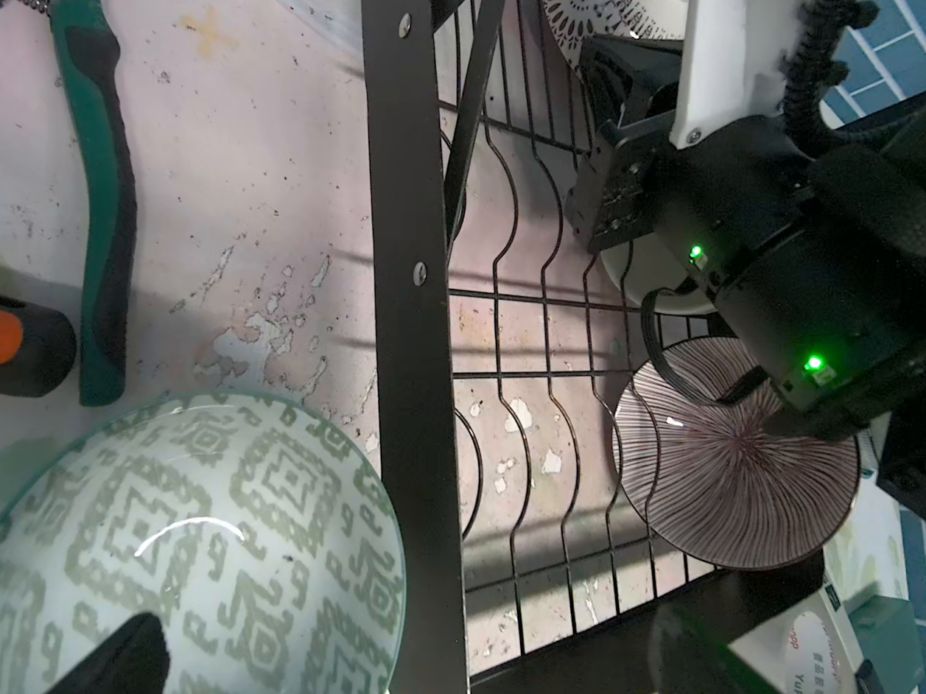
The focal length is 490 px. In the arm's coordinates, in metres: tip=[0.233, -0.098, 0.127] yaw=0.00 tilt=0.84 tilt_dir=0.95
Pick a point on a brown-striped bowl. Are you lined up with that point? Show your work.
Brown-striped bowl: at (732, 474)
Going straight down, the gripper lands at: (239, 541)
Error right in the image ≈ 0.278 m
Error up in the image ≈ 0.014 m
Image right, in the arm's axes = (cos(yaw), sin(yaw)) = (cos(0.00), sin(0.00)) = (1.000, 0.000)
Image up, in the arm's axes = (-sin(yaw), cos(yaw)) = (0.000, 1.000)
Move = error right * image right + error up * image up = 0.278 * (1.000, 0.000) + 0.014 * (0.000, 1.000) = (0.278, 0.014) m
Goal = tip + move = (0.233, -0.098) + (0.278, 0.014) = (0.511, -0.084) m
Length of the move = sqrt(0.278^2 + 0.014^2) = 0.278 m
Lined up (within 0.02 m)? 0.278 >= 0.02, so no
